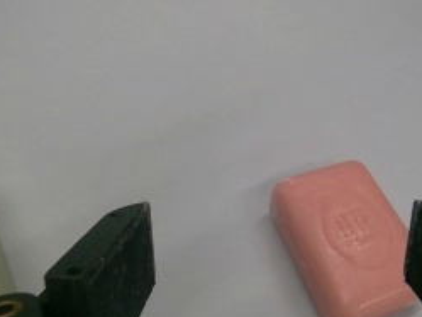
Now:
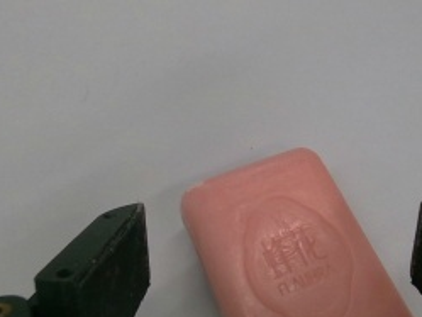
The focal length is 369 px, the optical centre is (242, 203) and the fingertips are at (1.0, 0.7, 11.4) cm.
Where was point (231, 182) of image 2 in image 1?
[309, 178]
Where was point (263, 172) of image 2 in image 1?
[330, 172]
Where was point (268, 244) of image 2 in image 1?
[338, 216]
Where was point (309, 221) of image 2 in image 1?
[362, 204]
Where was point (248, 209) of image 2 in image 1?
[323, 195]
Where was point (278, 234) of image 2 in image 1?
[344, 211]
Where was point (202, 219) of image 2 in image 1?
[292, 200]
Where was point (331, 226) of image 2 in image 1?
[377, 208]
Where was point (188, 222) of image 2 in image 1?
[280, 204]
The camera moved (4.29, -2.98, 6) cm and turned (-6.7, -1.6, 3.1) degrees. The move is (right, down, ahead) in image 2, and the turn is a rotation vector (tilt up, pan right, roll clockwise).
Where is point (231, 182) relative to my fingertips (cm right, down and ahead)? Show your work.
Same point in image 1: (309, 178)
Lens distortion: small
Corrected for the turn = (309, 178) rotated by (6.7, 1.6, -3.1) degrees = (318, 130)
Shift in x = 318 - 231 = 87 px
Pixels from centre = 318 - 242 = 76 px
Depth = (focal length · move right - pixels from centre · move ahead) / shift = (369 · 4.29 - 76 · 6) / 87 = (1583.01 - 456) / 87 = 1127.01 / 87 = 13.0 cm
Right of the camera = (x - centre x) · depth / focal length = (231 - 242) · 13.0 / 369 = -0.4 cm
Down from the camera = (y - centre y) · depth / focal length = (182 - 203) · 13.0 / 369 = -0.7 cm
From the fingertips = (right, down, depth) - fingertips = (-0.4, -0.7, 13.0) - (1.0, 0.7, 11.4) = (-1.4, -1.4, 1.6) cm
Between the fingers? no
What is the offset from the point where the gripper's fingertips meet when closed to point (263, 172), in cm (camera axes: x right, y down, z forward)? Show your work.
Same point in image 1: (330, 172)
Lens distortion: small
Corrected for the turn = (330, 172) rotated by (6.7, 1.6, -3.1) degrees = (340, 122)
Shift in x = 340 - 263 = 77 px
Pixels from centre = 340 - 242 = 98 px
Depth = (focal length · move right - pixels from centre · move ahead) / shift = (369 · 4.29 - 98 · 6) / 77 = (1583.01 - 588) / 77 = 995.01 / 77 = 12.9 cm
Right of the camera = (x - centre x) · depth / focal length = (263 - 242) · 12.9 / 369 = 0.7 cm
Down from the camera = (y - centre y) · depth / focal length = (172 - 203) · 12.9 / 369 = -1.1 cm
From the fingertips = (right, down, depth) - fingertips = (0.7, -1.1, 12.9) - (1.0, 0.7, 11.4) = (-0.3, -1.8, 1.5) cm
Between the fingers? no
